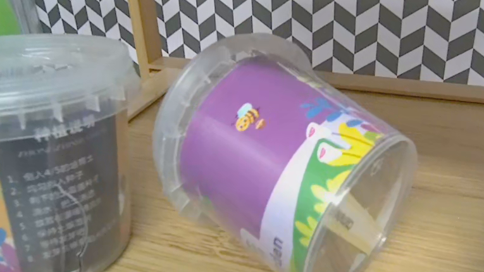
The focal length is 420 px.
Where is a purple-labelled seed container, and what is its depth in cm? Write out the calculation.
Pixel: (278, 160)
Edges: (228, 231), (334, 89)
Size in pixels = √((334 - 228)² + (231 - 89)²) = 177 px
True size ≈ 5.7 cm
Depth = focal length · true size / size in pixels = 420 · 5.7 / 177 = 13.5 cm
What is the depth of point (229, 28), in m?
0.516
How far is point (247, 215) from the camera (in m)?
0.131
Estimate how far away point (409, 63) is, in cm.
47.2
